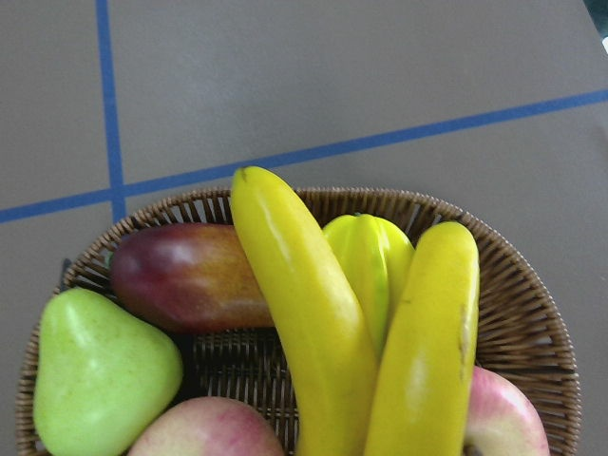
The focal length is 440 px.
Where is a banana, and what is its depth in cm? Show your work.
Position in the image: (315, 309)
Edge pixels: (273, 319), (355, 296)
Span in pixels = √((355 - 273)² + (319 - 296)²) = 85 px
Physical span ≈ 4.1 cm
Distance = focal length × physical span / span in pixels = 440 × 4.1 / 85 = 21.2 cm
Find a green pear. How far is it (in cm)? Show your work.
Position in the image: (110, 370)
Edge pixels: (38, 369), (181, 381)
Span in pixels = √((181 - 38)² + (381 - 369)²) = 144 px
Physical span ≈ 7.3 cm
Distance = focal length × physical span / span in pixels = 440 × 7.3 / 144 = 22.3 cm
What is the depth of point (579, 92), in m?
0.347
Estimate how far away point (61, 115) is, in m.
0.340
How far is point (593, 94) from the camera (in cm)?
34.7
